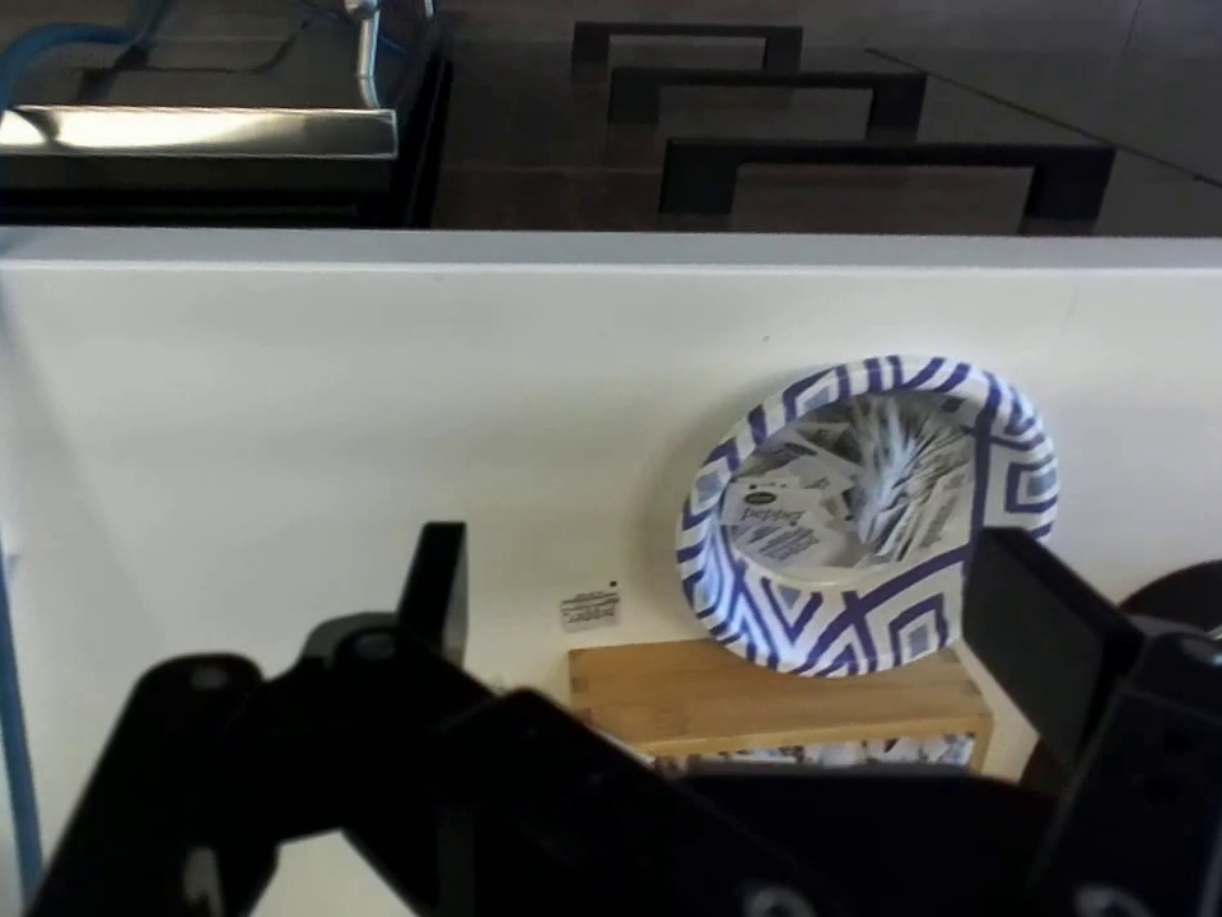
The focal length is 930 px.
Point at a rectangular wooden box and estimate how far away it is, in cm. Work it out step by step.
Position in the image: (676, 698)
Edges: (570, 697), (988, 709)
Size in pixels = √((988 - 570)² + (709 - 697)²) = 418 px
Actual size ≈ 17.5 cm
Distance from the camera = focal length × actual size / size in pixels = 930 × 17.5 / 418 = 38.9 cm
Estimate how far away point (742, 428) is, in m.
0.341
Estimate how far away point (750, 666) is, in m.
0.423
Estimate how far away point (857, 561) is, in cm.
40.1
